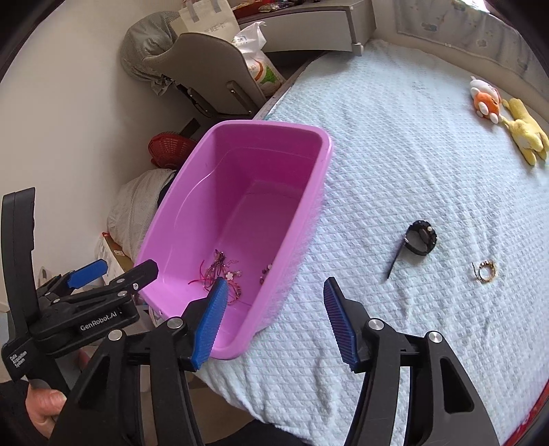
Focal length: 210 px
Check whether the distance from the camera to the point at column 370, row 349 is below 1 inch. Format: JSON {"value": false}
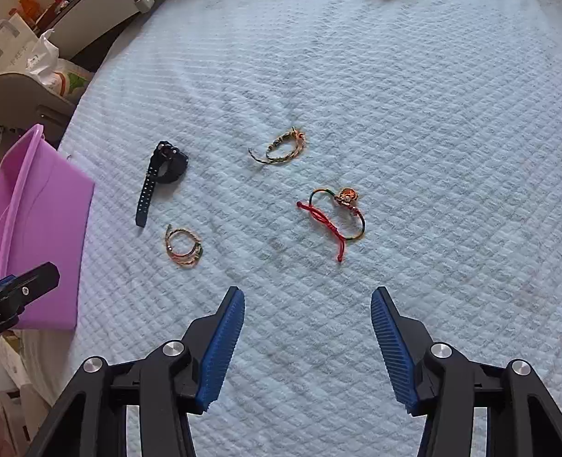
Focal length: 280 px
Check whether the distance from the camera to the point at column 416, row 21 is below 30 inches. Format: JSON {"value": true}
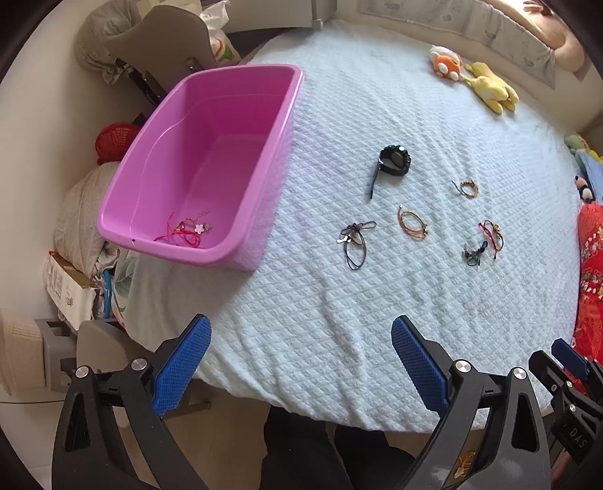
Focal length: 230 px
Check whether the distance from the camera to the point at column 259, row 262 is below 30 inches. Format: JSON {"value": true}
